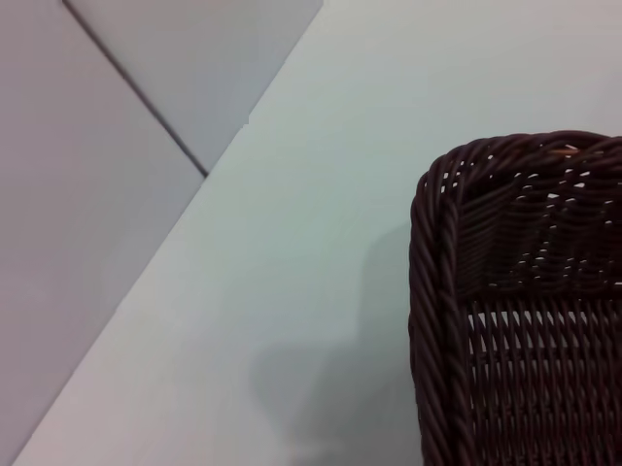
Prompt: Please estimate how far pixel (92, 177) lies from pixel (317, 244). Report lengths in cm.
Response: A string stretched from pixel (92, 177) to pixel (317, 244) would measure 15 cm.

Prompt: Estimate depth: pixel (300, 141). Report lengths in cm.
Response: The scene depth at pixel (300, 141) is 45 cm.

Prompt: How far away from the viewer does pixel (285, 123) sit (cm)?
Response: Seen from the camera, pixel (285, 123) lies at a depth of 46 cm.

Prompt: Relative to the camera, is pixel (92, 177) nearer than pixel (317, 244)? Yes or no?
Response: yes

